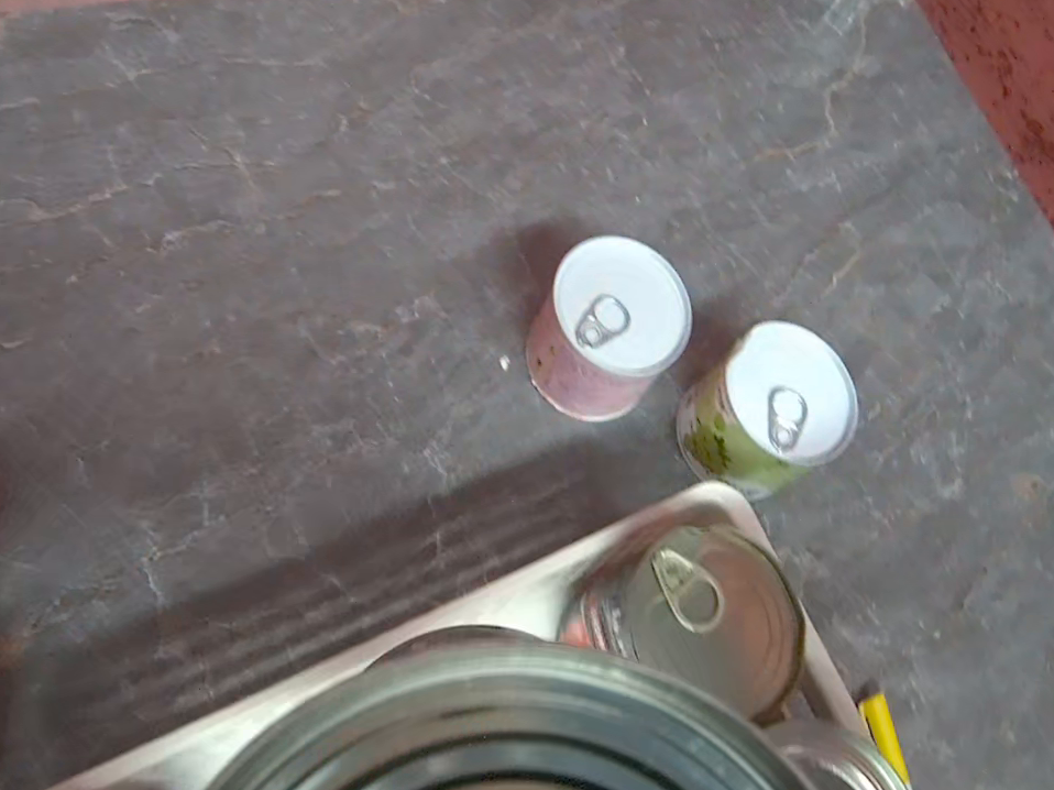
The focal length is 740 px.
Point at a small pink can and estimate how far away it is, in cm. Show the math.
Position in the image: (615, 317)
Endpoints: (544, 303), (676, 360)
Apparent size = √((676 − 544)² + (360 − 303)²) = 144 px
True size ≈ 7.4 cm
Distance = focal length × true size / apparent size = 740 × 7.4 / 144 = 38.0 cm
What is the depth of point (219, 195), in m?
0.428
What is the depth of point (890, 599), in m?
0.432
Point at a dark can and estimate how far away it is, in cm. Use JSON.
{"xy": [688, 605], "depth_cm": 28.9}
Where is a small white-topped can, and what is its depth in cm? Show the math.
Position in the image: (769, 417)
Endpoints: (720, 366), (818, 465)
Apparent size = √((818 − 720)² + (465 − 366)²) = 139 px
True size ≈ 6.9 cm
Distance = focal length × true size / apparent size = 740 × 6.9 / 139 = 36.7 cm
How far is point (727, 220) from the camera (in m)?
0.500
